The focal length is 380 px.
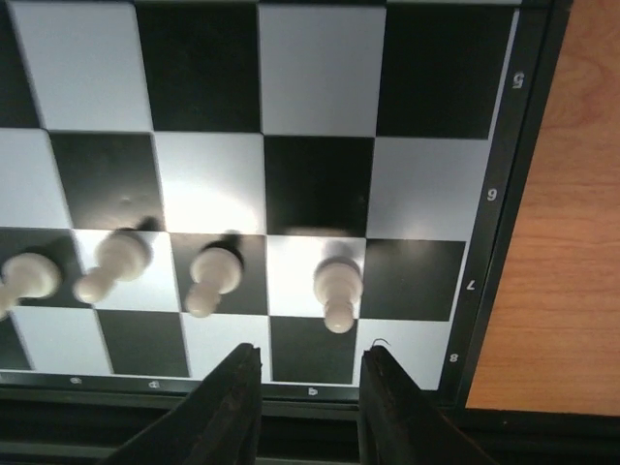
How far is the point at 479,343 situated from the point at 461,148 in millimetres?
73

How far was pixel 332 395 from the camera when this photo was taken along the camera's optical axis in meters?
0.150

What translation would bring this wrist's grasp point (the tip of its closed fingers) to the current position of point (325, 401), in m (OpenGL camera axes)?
(0.005, -0.034, -0.056)

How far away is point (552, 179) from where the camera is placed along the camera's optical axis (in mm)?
126

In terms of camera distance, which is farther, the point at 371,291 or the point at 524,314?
the point at 524,314

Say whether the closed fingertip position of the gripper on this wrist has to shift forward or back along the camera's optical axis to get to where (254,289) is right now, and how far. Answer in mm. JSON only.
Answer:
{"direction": "forward", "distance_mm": 34}

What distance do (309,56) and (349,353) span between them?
0.101 meters

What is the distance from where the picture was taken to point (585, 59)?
11.1 cm

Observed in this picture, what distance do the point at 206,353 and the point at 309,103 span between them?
9.8 cm

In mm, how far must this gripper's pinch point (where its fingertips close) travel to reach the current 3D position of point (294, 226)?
43

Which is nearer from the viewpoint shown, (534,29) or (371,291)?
(534,29)

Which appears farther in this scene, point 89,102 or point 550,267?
point 550,267

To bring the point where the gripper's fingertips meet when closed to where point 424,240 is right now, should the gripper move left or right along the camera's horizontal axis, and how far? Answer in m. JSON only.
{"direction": "right", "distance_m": 0.035}

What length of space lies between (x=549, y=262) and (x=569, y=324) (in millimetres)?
32

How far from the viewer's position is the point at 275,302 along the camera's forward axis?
0.132m

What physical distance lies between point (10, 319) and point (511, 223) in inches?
7.02

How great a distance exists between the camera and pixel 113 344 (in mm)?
142

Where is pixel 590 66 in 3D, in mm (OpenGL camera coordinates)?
(83, 49, -111)

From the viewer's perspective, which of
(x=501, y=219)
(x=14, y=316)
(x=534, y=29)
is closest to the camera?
(x=534, y=29)

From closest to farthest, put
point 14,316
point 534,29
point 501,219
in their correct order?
point 534,29 < point 501,219 < point 14,316

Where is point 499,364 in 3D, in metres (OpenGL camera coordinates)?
(0.081, -0.057, -0.161)

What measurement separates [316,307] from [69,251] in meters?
0.085

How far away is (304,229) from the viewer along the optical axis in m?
0.119

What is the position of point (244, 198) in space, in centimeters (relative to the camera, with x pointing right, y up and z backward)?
(-2.0, 1.0, -11.5)

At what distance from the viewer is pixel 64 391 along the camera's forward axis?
0.155 metres

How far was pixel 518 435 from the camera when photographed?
181 mm

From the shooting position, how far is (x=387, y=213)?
11.6 cm
